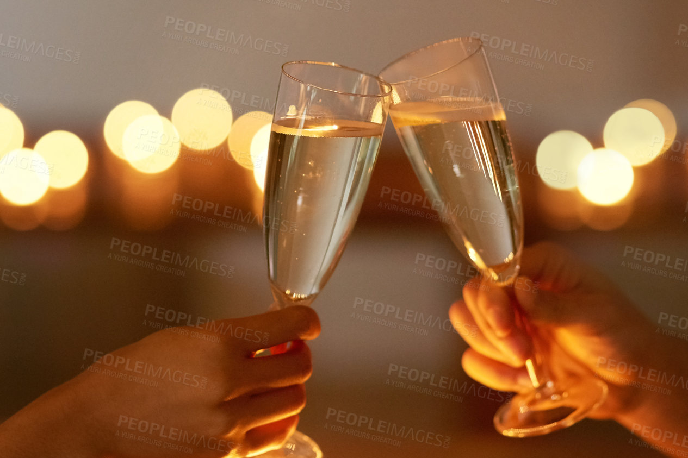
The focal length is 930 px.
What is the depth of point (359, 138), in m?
0.438
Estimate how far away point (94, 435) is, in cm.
44.9
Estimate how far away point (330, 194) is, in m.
0.436
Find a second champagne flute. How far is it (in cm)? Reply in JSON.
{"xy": [314, 196], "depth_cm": 43.5}
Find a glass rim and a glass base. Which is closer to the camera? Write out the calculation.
Glass rim: pixel (338, 66), depth ≈ 43.4 cm
Glass base: pixel (550, 407), depth ≈ 47.9 cm
Depths: 43.4 < 47.9
Answer: glass rim
